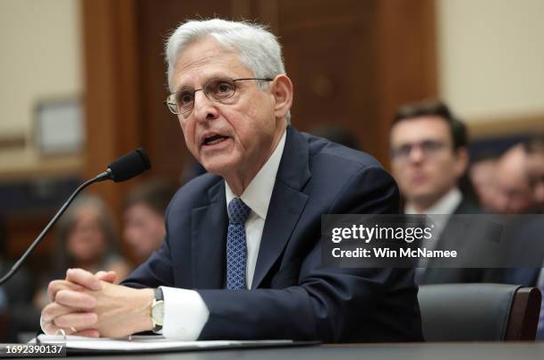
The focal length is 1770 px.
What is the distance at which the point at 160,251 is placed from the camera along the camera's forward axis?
4383 millimetres

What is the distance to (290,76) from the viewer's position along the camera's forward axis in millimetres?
4414

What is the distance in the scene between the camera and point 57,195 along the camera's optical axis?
11219 millimetres

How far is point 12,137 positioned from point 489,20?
12.4 ft

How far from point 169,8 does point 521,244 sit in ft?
21.6

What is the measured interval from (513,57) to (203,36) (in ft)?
16.6

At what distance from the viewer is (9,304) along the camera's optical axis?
25.2ft

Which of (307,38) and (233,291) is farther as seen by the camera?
(307,38)

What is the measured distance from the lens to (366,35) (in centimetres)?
981

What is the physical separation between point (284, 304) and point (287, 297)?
37 millimetres

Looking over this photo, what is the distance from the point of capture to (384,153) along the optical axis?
9391mm

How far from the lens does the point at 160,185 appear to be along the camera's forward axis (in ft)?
27.6

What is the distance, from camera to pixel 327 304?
3.38 metres

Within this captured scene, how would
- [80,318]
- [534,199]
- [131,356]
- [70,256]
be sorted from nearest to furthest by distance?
[131,356], [80,318], [534,199], [70,256]

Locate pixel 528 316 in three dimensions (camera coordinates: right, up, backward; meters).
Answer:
(0.52, -0.28, -3.61)

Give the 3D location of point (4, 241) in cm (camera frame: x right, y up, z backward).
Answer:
(-137, -31, -902)

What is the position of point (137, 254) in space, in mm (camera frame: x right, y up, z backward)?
(-646, -358, -8492)

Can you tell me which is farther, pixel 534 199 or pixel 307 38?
pixel 307 38

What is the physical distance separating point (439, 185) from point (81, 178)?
193 inches

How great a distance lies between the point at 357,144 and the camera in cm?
707

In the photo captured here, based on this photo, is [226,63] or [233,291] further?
[226,63]

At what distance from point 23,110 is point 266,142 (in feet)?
24.7

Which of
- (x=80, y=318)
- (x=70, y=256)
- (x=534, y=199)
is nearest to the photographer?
(x=80, y=318)
